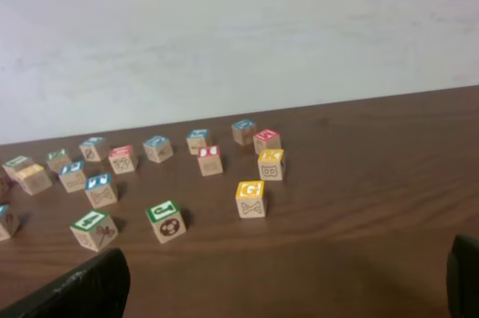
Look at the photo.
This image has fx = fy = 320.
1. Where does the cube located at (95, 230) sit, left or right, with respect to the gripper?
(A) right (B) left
(B)
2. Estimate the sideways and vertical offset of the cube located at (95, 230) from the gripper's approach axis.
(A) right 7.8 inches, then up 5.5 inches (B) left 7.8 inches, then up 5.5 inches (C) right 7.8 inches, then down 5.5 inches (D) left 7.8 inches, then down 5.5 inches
(D)
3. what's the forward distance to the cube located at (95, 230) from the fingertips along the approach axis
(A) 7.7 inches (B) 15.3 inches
(A)
